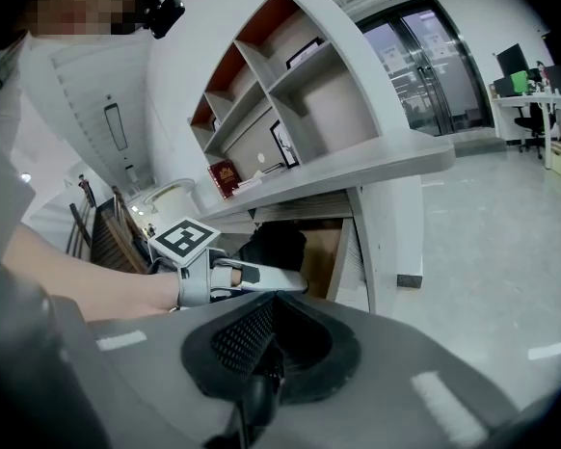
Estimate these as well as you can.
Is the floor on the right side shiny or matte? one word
Shiny

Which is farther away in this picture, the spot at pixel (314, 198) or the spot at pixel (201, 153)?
The spot at pixel (201, 153).

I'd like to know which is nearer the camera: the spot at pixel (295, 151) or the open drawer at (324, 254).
The open drawer at (324, 254).

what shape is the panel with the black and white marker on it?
Flat and square

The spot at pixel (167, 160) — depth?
73.7 in.

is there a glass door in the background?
Yes, at the upper right

